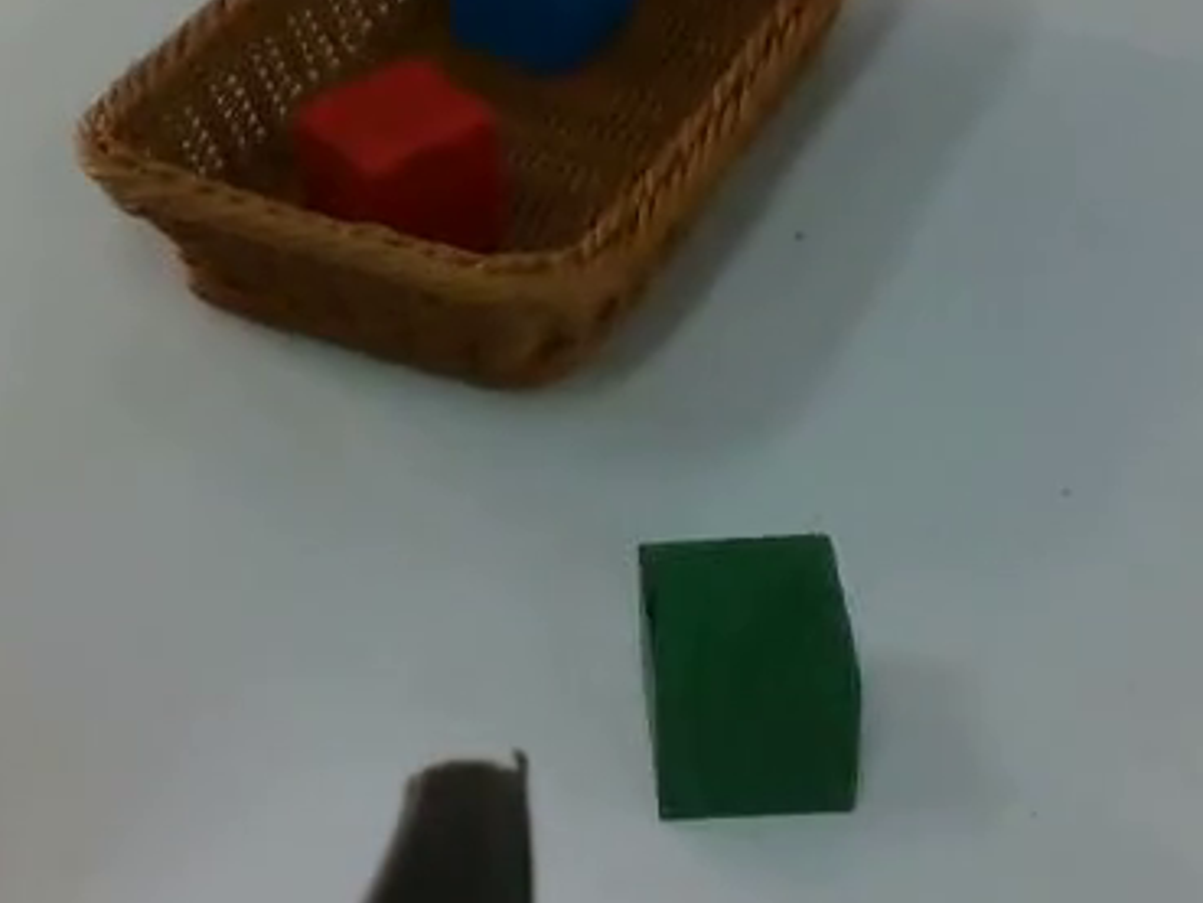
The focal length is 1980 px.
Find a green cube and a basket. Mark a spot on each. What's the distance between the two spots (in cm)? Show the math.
Green cube: at (744, 669), depth ≈ 47.1 cm
Basket: at (484, 321), depth ≈ 59.2 cm
Offset across the image ≈ 10.4 cm
Depth offset = 59.2 - 47.1 = 12.1 cm
Straight-line distance = sqrt(offset across the image^2 + depth offset^2) = sqrt(10.4^2 + 12.1^2) = 16.0 cm
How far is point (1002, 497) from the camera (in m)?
0.57
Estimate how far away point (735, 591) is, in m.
0.49
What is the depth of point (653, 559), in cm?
49.6
